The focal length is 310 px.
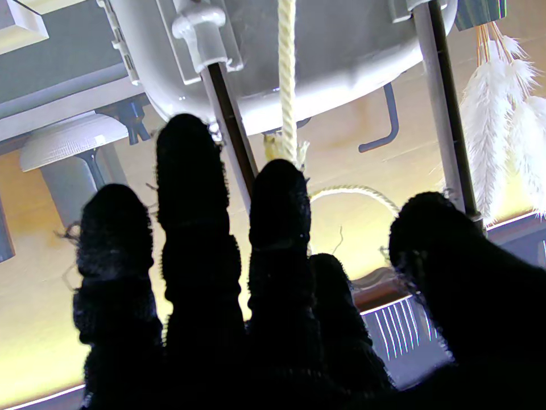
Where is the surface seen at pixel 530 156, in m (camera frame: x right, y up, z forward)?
(0.388, 0.073, 0.498)

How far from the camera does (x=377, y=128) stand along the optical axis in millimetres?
452

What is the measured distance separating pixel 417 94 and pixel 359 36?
315 mm

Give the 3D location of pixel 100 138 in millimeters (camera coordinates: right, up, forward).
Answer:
(-241, 93, 416)

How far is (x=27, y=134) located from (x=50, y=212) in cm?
11.1

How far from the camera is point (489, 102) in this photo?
1.543 feet

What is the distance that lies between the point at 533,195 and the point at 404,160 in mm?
220

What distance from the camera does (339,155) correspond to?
452 millimetres

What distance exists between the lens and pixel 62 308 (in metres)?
0.421

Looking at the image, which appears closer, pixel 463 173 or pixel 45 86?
pixel 463 173

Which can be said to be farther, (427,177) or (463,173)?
(427,177)

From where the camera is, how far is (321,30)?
0.594ft

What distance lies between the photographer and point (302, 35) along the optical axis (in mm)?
180

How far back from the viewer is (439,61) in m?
0.164

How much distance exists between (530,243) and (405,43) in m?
0.491

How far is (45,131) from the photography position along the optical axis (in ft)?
1.330

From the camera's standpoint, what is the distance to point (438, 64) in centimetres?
16.4

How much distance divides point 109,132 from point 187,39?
33.6 cm

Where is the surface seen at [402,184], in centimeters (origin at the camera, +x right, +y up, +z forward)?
(18.9, 3.0, 47.2)

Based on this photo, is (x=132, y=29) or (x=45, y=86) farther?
(x=45, y=86)

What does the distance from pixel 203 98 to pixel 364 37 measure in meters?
0.102
